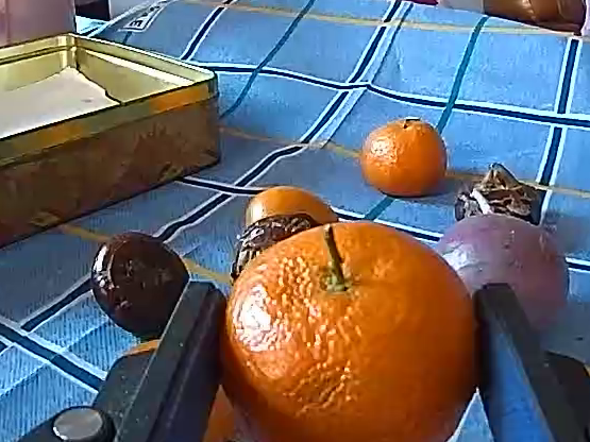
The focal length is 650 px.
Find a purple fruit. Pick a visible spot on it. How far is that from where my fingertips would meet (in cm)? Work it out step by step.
Where the fingertips would meet: pixel (349, 310), depth ≈ 12.9 cm
Purple fruit: pixel (504, 250), depth ≈ 21.7 cm
Ahead = object depth - fingertip depth = 21.7 - 12.9 = 8.8 cm
Right of the fingertips ≈ 5.4 cm
Down from the fingertips ≈ 0.5 cm
Total distance = √(ahead² + right² + down²) = √(8.8² + 5.4² + 0.5²) = 10.3 cm
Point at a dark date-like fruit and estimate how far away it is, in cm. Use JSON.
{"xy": [137, 273], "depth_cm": 22.8}
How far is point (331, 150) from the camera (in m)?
0.41
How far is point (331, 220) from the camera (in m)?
0.28
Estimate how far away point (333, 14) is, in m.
0.55
